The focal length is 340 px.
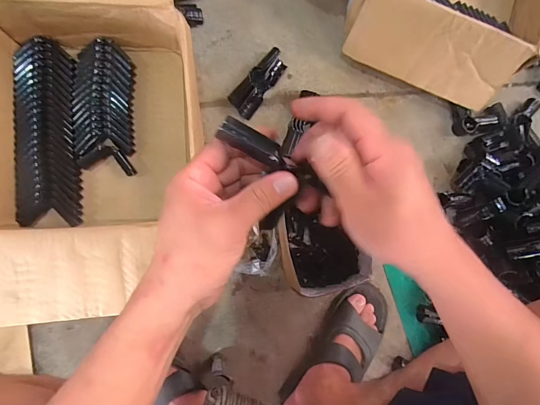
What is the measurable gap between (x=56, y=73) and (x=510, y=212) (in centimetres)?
83.9

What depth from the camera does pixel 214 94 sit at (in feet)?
2.136

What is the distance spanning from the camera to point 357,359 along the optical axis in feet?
1.958

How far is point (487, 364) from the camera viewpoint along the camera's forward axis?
0.839ft

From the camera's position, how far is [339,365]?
1.836ft

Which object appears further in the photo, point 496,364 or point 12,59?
point 12,59

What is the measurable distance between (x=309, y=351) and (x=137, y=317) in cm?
48.5

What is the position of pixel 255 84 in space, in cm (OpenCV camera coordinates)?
(-2.8, -22.4, 64.2)

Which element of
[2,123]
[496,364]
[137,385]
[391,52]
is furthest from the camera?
[391,52]

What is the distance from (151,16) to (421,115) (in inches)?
21.41

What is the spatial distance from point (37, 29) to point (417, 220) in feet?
2.217

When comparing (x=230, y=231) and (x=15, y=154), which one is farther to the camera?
(x=15, y=154)

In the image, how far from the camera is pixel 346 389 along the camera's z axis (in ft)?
1.626

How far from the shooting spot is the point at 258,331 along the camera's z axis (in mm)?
628

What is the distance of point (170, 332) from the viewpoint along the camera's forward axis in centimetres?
23.3

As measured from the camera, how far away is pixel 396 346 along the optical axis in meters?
0.657

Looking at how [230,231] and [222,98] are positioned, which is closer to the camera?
[230,231]

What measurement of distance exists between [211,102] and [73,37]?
26.6 centimetres

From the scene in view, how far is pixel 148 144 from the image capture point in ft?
2.047

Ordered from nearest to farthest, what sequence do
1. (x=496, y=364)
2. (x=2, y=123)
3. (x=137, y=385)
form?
(x=137, y=385) → (x=496, y=364) → (x=2, y=123)

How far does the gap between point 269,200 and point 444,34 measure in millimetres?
559

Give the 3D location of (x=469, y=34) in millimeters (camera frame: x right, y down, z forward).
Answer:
(355, -300, 602)

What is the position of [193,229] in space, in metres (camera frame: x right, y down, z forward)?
(-0.052, 0.018, 0.230)
